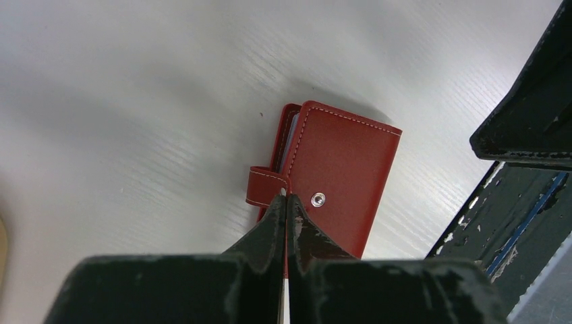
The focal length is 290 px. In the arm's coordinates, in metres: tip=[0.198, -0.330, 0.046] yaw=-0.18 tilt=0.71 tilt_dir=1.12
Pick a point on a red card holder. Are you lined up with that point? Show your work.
Red card holder: at (330, 168)
Spot straight below the gripper: (274, 180)
Error right in the image ≈ 0.028 m
Error up in the image ≈ 0.011 m
Image right, in the arm's axes = (cos(yaw), sin(yaw)) = (cos(-0.18), sin(-0.18)) = (0.984, -0.179)
Image up, in the arm's axes = (-sin(yaw), cos(yaw)) = (0.179, 0.984)
Move = error right * image right + error up * image up = 0.028 * (0.984, -0.179) + 0.011 * (0.179, 0.984) = (0.030, 0.006) m
New position = tip + move = (0.198, -0.330) + (0.030, 0.006) = (0.228, -0.324) m
Length of the move = sqrt(0.030^2 + 0.006^2) = 0.031 m
Lined up (within 0.02 m)? 0.031 >= 0.02, so no
